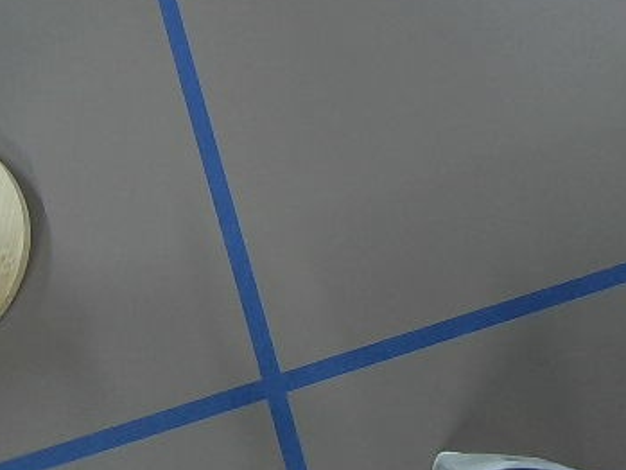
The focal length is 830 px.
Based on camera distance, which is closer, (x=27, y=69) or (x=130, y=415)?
(x=130, y=415)

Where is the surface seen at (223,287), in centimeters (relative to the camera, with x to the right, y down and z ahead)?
(-4.7, 2.7, 44.6)

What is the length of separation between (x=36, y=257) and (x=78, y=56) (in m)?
0.114

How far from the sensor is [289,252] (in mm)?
447

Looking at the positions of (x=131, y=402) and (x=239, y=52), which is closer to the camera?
(x=131, y=402)

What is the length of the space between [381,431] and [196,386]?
97mm

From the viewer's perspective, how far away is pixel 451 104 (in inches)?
17.98

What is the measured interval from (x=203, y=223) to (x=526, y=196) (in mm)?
175

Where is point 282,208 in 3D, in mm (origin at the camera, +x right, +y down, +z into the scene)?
(-16, -14, 451)

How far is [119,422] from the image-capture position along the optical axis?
0.436 meters

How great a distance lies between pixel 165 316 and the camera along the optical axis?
444mm

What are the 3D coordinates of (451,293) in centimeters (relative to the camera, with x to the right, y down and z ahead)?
(7.3, 3.1, 43.9)

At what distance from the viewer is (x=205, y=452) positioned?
43.1 cm

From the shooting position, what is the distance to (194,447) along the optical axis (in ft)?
1.418

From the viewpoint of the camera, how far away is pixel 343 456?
42.8cm

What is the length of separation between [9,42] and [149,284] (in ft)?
0.529

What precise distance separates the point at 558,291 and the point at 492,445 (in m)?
0.087

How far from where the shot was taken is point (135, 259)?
45.0cm

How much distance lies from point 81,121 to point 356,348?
0.195 meters

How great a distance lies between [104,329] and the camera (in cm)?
44.5
